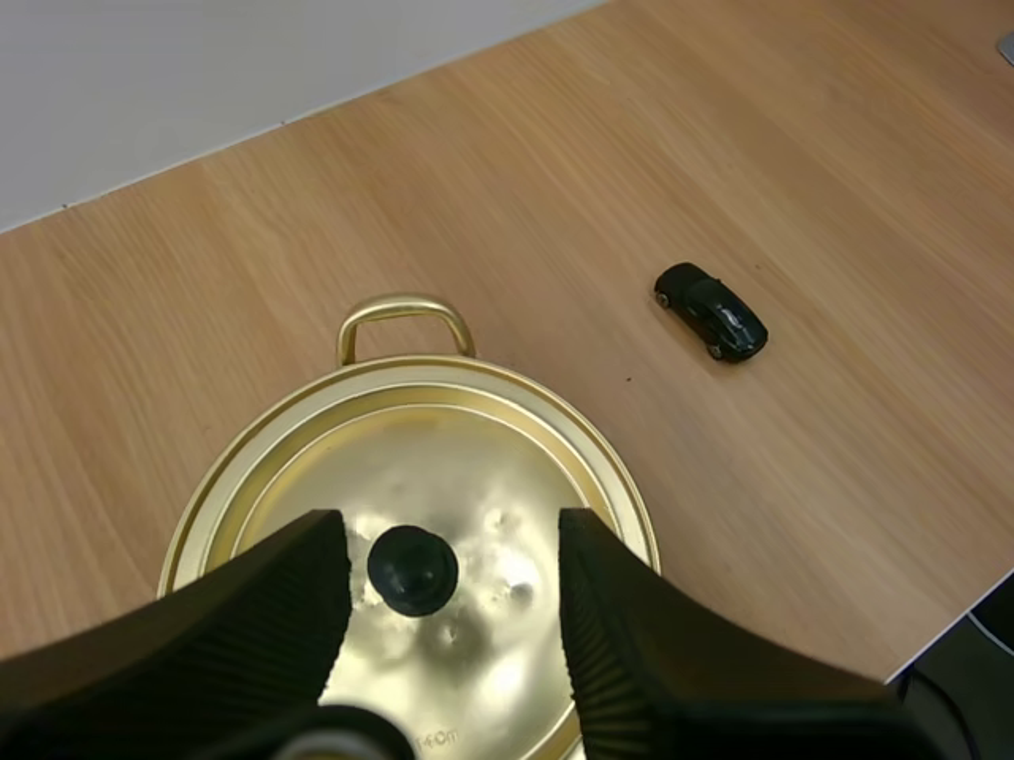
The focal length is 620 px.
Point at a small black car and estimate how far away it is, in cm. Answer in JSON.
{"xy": [712, 311], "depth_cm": 32.5}
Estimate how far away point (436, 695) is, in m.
0.196
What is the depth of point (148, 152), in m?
0.365
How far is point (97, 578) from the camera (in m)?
0.274
